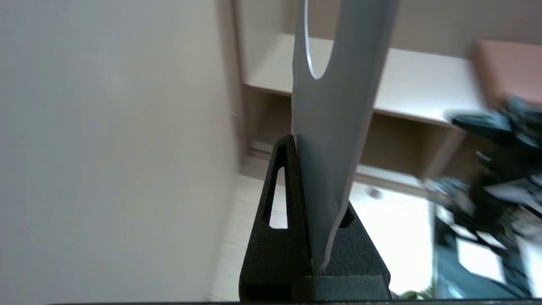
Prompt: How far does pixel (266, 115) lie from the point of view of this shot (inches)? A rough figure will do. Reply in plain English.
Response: The scene depth at pixel (266, 115) is 56 inches.

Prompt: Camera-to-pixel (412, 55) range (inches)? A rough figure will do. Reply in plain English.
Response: From the look of it, pixel (412, 55) is 47 inches from the camera.

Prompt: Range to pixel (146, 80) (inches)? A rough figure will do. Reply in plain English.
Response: The range from the camera to pixel (146, 80) is 18 inches.

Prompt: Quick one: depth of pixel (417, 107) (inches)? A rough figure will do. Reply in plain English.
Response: The depth of pixel (417, 107) is 38 inches.

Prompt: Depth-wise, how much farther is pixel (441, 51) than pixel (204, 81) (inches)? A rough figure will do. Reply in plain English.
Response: The offset in depth of pixel (441, 51) relative to pixel (204, 81) is 17 inches.

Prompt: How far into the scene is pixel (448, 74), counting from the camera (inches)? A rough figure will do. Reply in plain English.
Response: From where the picture was taken, pixel (448, 74) is about 42 inches away.

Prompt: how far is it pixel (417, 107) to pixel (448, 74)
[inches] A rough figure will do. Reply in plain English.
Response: The direct distance between pixel (417, 107) and pixel (448, 74) works out to 11 inches.

